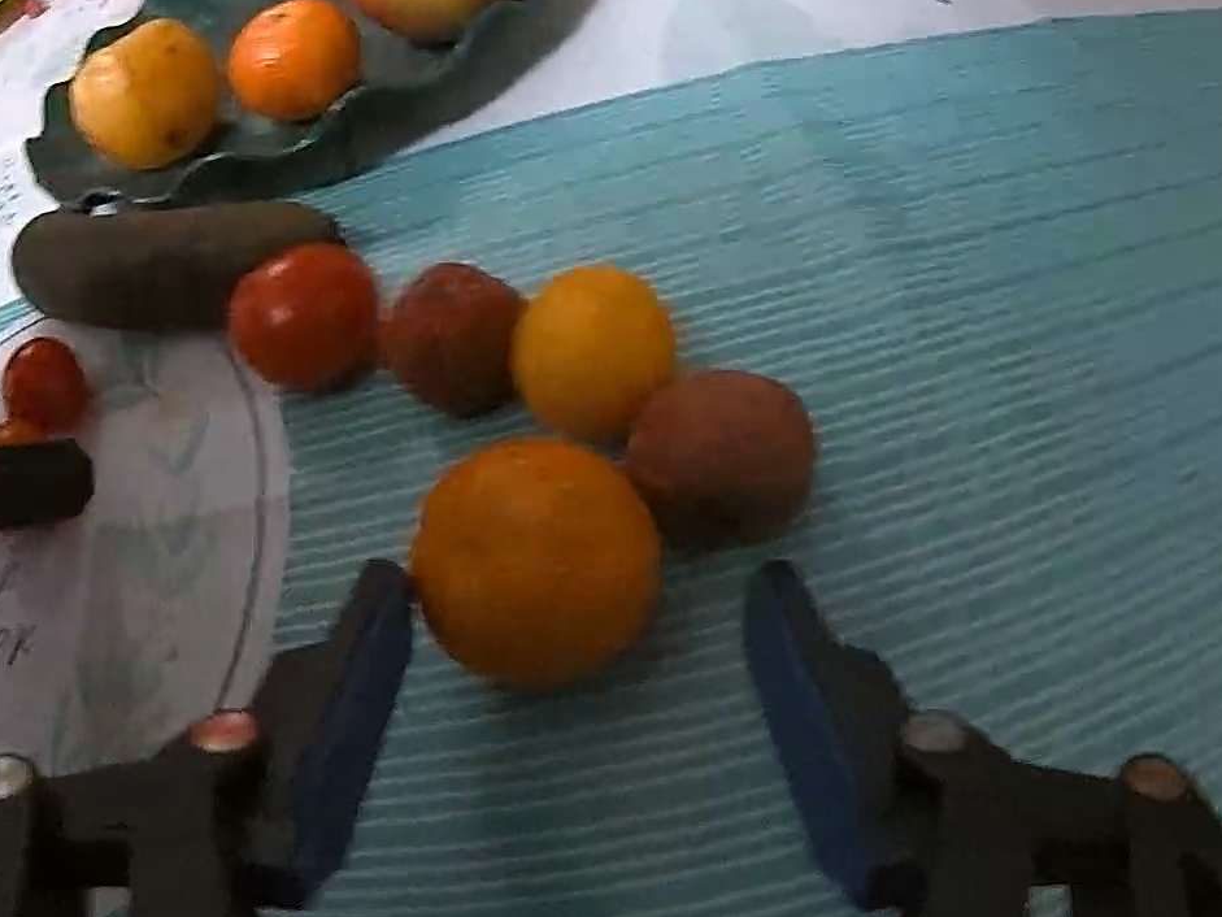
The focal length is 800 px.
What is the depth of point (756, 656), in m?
0.107
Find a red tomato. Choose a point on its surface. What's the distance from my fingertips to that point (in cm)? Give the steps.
Where the fingertips would meet: at (582, 588), depth ≈ 12.9 cm
Red tomato: at (303, 317), depth ≈ 16.7 cm
Ahead = object depth − fingertip depth = 16.7 − 12.9 = 3.8 cm
Right of the fingertips ≈ -6.1 cm
Down from the fingertips ≈ -4.8 cm
Straight-line distance = √(ahead² + right² + down²) = √(3.8² + (-6.1)² + (-4.8)²) = 8.6 cm
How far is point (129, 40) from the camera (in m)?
0.227
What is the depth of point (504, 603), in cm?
10.9
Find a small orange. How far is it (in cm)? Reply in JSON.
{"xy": [296, 53], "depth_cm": 22.9}
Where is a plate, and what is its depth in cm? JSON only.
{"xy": [412, 88], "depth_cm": 21.8}
